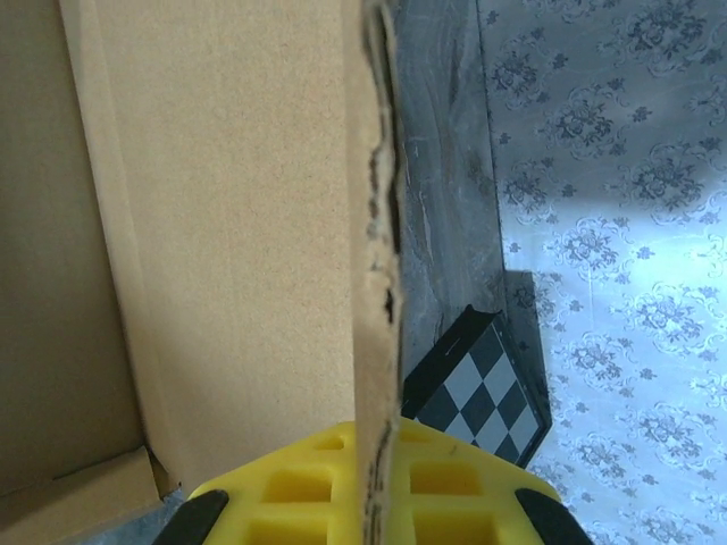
### How far away does point <657, 275> sit from the point where this was shot?
[A] 0.38 m
[B] 0.64 m
[C] 1.10 m
[A] 0.38 m

### From the camera's point of view, is point <23, 316> more than 0.37 m away?
[A] No
[B] Yes
[A] No

### How far from the camera would you say point <673, 340> is?
[A] 0.21 m
[B] 0.12 m
[C] 0.38 m
[C] 0.38 m

### For my depth test, please say which of point <81, 63> and point <553, 224> is the farther object.
[A] point <553, 224>
[B] point <81, 63>
[A] point <553, 224>

